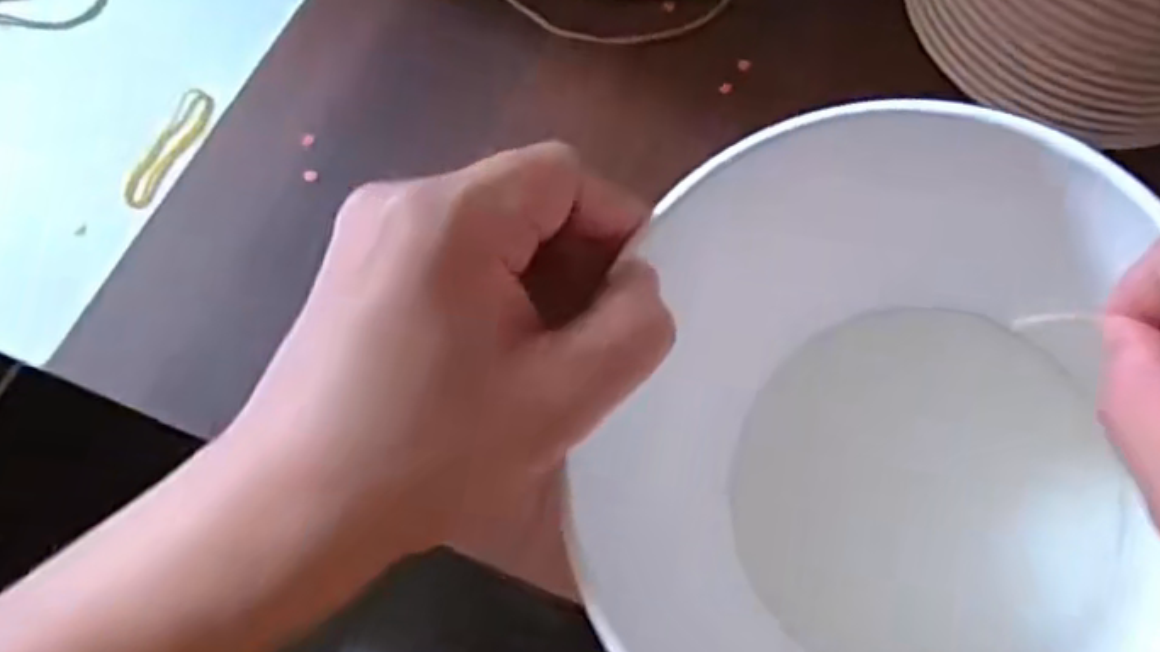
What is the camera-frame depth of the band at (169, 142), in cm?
40.2
